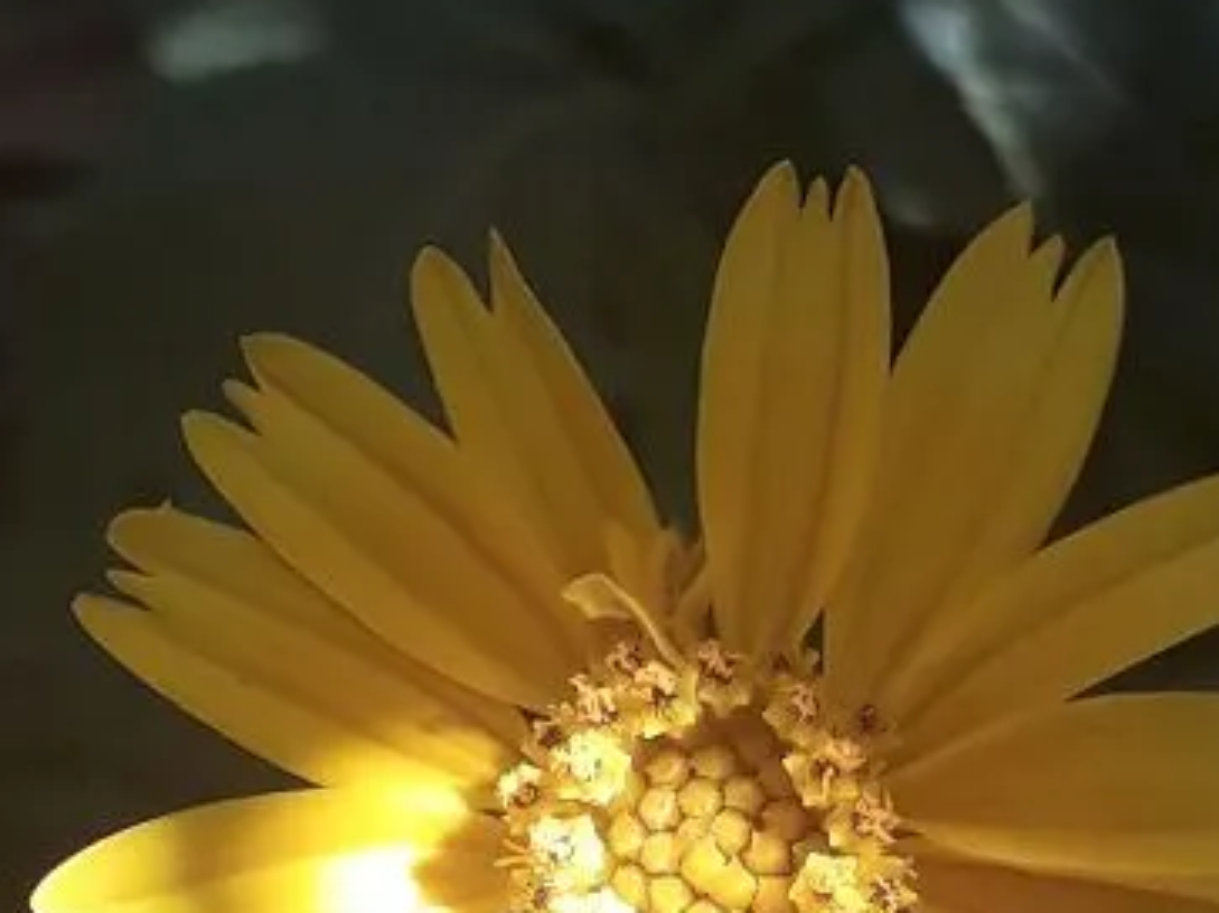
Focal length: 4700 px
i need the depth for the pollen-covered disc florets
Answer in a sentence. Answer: From where the picture was taken, the pollen-covered disc florets is about 4.3 in away.
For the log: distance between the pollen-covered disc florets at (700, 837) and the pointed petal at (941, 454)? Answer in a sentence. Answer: The segment joining the pollen-covered disc florets at (700, 837) and the pointed petal at (941, 454) has a length of 0.5 in.
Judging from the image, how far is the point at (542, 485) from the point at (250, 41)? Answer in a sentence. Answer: As the crow flies, the point at (542, 485) to the point at (250, 41) is 0.7 in.
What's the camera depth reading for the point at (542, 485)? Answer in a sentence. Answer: The point at (542, 485) is at a depth of 4.2 in.
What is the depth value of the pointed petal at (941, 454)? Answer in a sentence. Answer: From the viewpoint of this photo, the pointed petal at (941, 454) is 4.1 in away.
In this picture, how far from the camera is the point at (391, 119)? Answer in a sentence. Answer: The point at (391, 119) is at a depth of 4.6 in.
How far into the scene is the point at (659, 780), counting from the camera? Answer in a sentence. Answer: Along the camera's viewing axis, the point at (659, 780) is 4.3 in out.
